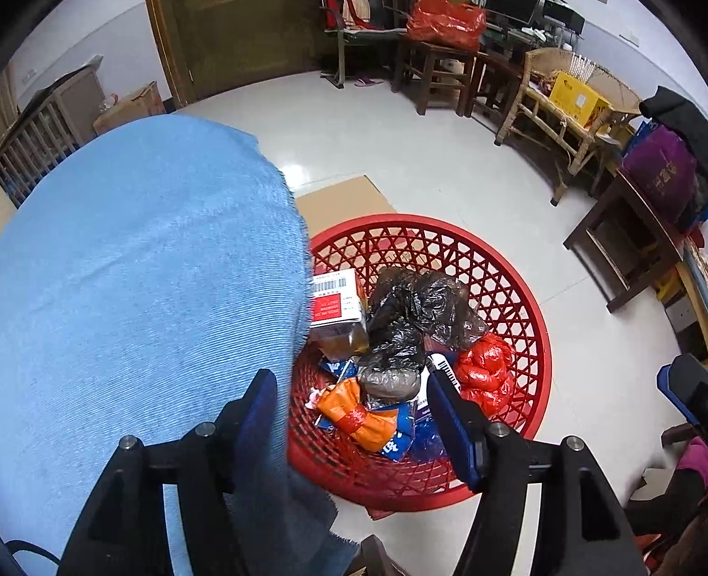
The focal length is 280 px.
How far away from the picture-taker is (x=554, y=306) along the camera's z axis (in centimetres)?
85.3

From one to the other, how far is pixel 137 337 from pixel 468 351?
257 mm

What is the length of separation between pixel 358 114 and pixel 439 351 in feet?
5.335

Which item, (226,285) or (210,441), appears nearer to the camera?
(210,441)

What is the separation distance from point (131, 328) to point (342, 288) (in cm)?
16.6

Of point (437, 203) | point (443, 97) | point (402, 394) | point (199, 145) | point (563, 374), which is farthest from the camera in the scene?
point (443, 97)

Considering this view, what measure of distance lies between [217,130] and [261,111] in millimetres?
1617

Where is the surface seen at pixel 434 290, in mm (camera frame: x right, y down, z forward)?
(73, 2, 247)

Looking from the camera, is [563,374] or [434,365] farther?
[563,374]

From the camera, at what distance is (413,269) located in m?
0.270

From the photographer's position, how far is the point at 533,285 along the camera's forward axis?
89.5 cm

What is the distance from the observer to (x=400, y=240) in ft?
0.883

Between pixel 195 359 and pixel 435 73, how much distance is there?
1884mm

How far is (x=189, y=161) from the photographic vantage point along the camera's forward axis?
0.779ft

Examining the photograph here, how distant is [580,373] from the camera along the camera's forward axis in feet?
2.378

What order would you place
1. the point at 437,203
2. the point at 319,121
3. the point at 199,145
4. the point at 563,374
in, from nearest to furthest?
the point at 199,145 < the point at 563,374 < the point at 437,203 < the point at 319,121

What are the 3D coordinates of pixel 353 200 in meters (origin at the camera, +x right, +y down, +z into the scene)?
(0.000, -0.140, 0.438)

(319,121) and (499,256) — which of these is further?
(319,121)

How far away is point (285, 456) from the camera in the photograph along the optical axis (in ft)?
0.404

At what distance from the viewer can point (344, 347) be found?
0.237m

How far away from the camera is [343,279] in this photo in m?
0.229

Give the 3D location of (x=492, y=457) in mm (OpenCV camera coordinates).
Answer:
(39, 47, 61)

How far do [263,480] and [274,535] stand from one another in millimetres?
33
